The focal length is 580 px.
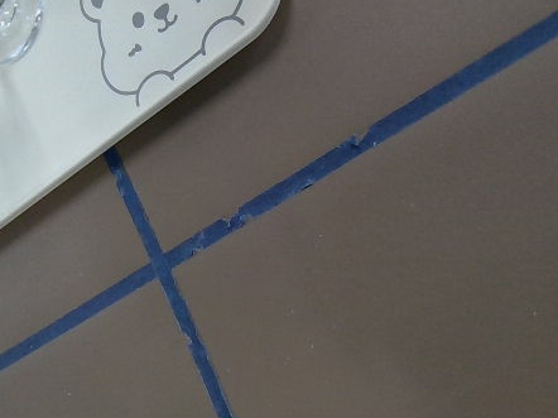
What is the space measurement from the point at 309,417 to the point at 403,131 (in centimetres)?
14.8

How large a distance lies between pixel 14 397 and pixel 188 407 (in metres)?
0.14

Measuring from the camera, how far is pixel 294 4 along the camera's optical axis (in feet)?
1.00

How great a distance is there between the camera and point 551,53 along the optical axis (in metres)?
0.26

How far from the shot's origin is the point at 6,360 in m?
0.38

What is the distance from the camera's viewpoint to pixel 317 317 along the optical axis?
0.29 m

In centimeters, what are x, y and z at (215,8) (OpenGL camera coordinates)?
(-3.5, 10.8, -32.1)

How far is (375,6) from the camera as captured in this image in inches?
11.39

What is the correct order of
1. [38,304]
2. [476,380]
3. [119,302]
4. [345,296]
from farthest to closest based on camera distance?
[38,304]
[119,302]
[345,296]
[476,380]

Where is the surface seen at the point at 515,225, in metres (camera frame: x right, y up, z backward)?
(0.103, -0.007, -0.260)

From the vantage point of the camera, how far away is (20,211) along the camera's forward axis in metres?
0.37

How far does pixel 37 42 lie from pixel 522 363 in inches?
13.15

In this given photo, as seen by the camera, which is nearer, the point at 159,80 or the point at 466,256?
the point at 466,256

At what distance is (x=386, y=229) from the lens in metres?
0.28

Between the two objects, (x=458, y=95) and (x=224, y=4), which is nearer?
(x=458, y=95)

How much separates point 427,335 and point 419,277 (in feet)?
0.09

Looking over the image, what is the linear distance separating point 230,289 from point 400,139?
0.12 meters

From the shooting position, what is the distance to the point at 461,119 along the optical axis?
0.27 metres

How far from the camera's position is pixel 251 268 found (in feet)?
1.01

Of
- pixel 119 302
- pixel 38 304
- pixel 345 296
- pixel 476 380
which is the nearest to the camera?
pixel 476 380

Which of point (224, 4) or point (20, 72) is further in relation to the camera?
point (20, 72)

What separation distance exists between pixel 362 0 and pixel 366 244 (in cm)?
11.8

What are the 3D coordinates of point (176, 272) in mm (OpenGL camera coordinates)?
(-58, -36, -326)
